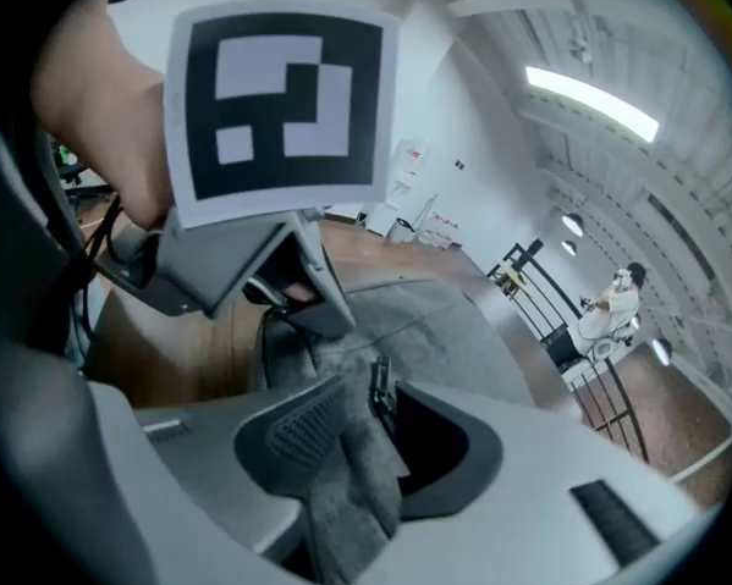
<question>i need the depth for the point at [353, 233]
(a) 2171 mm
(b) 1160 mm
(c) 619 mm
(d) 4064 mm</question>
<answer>(a)</answer>
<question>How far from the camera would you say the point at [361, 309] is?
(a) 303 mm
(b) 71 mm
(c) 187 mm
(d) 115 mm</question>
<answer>(c)</answer>
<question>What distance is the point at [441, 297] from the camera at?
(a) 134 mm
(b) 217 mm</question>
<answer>(b)</answer>
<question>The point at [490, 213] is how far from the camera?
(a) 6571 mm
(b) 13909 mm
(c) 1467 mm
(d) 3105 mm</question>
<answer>(d)</answer>
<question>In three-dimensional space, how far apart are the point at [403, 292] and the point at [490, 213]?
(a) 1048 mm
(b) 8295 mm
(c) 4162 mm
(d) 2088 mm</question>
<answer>(c)</answer>
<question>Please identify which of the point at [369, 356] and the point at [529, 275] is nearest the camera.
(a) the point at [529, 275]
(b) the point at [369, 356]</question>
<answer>(b)</answer>
